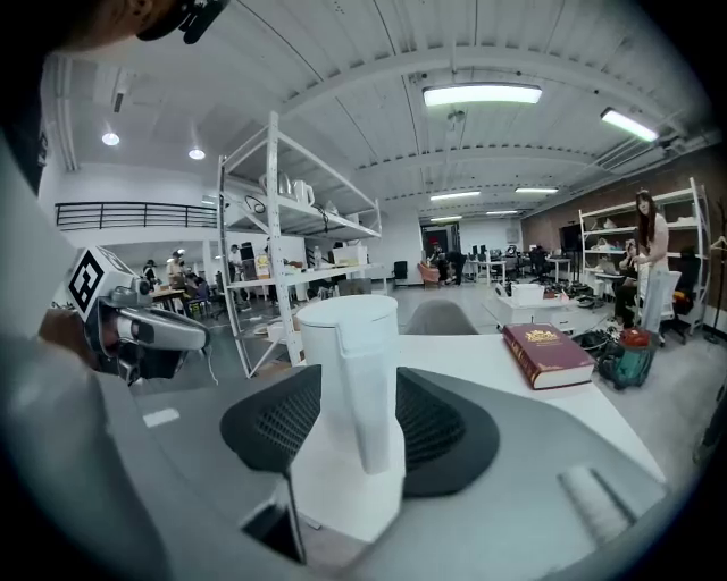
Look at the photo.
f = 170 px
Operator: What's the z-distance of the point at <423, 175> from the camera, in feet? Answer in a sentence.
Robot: Along the camera's viewing axis, the point at <423, 175> is 11.0 feet out.
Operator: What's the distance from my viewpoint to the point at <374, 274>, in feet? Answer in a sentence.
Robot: The point at <374, 274> has a depth from the camera of 17.5 feet.
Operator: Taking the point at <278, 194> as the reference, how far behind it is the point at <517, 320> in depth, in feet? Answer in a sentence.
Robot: The depth offset of the point at <517, 320> relative to the point at <278, 194> is 2.2 feet.
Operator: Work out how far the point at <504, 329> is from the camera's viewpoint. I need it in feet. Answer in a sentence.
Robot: The point at <504, 329> has a depth from the camera of 1.5 feet.
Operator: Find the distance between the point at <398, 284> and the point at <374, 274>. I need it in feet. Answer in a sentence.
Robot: Measured in 3D, the distance from the point at <398, 284> to the point at <374, 274> is 3.2 feet.
